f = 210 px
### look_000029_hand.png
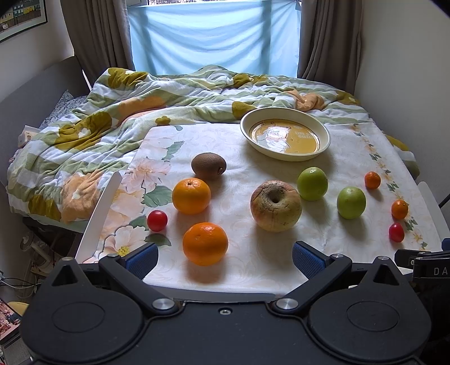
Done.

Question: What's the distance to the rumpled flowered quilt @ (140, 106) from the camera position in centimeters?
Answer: 87.7 cm

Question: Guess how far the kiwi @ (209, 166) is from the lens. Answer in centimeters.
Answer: 34.2 cm

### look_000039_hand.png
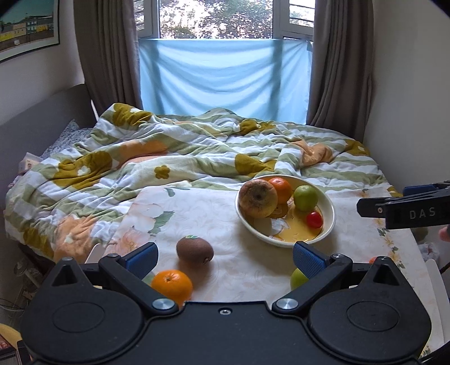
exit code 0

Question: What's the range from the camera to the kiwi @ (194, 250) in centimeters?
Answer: 30.3 cm

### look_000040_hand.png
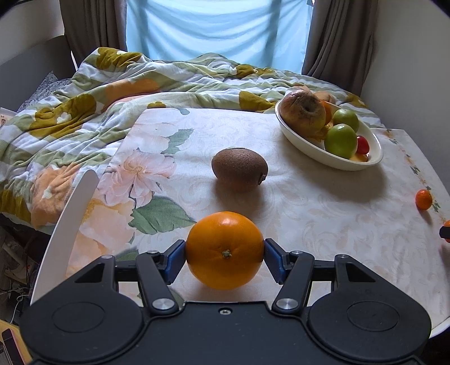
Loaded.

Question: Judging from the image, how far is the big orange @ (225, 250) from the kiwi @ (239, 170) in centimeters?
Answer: 10.6 cm

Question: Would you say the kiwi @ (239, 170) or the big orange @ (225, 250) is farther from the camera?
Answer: The kiwi

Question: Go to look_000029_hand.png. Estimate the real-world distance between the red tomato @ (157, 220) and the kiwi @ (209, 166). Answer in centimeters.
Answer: 12.2 cm

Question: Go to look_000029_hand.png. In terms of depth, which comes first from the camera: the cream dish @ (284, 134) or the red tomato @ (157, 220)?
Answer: The red tomato

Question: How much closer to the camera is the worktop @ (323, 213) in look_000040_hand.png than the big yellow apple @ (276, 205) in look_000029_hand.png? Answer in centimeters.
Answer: 3.9 cm

